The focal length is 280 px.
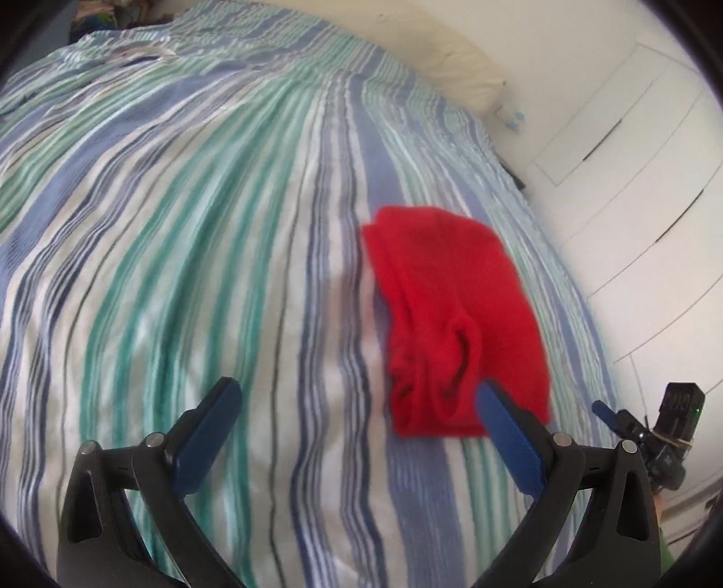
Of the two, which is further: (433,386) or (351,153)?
(351,153)

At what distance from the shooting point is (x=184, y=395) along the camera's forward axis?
105mm

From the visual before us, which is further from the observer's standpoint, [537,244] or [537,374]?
[537,244]

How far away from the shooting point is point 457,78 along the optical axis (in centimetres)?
108.7

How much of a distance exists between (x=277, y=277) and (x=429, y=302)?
10.7 cm

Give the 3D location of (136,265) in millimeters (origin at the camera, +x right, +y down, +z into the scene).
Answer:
(-126, -19, 121)

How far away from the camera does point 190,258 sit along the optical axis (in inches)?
5.62

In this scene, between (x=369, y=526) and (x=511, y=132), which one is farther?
(x=511, y=132)

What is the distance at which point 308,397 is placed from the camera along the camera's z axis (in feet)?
0.461

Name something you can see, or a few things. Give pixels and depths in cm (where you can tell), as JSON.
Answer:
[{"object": "striped bed", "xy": [181, 226], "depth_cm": 15.0}, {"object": "folded red garment", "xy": [452, 312]}]

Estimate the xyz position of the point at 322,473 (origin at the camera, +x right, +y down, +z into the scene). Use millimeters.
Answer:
(-18, 89, 120)

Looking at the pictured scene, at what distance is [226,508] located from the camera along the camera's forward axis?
0.283ft

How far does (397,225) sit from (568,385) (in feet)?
1.137

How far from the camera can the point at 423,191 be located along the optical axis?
360 mm

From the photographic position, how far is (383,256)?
0.222m

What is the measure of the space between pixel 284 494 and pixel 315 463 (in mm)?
23

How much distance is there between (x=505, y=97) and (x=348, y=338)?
1952mm

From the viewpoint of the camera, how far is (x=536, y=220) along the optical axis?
29.30 inches
